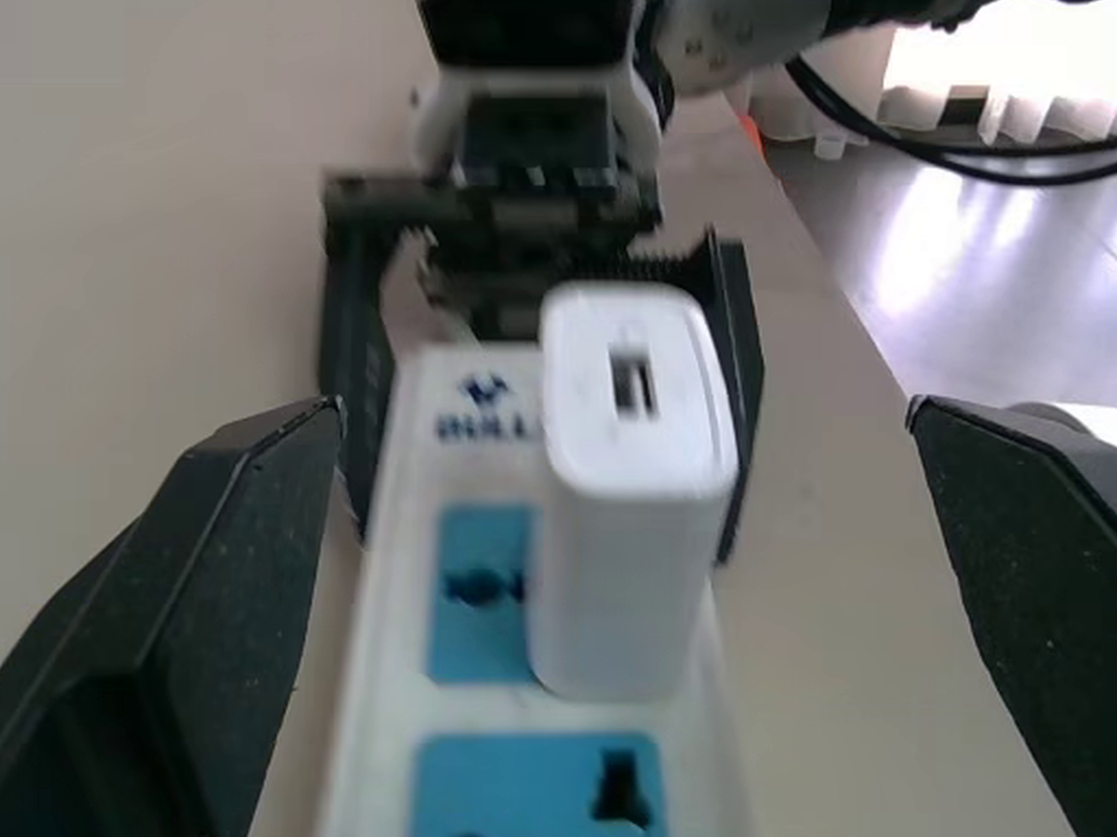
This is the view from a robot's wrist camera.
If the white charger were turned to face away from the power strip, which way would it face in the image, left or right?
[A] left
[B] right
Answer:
B
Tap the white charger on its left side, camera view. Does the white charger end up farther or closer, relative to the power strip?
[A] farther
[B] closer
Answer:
A
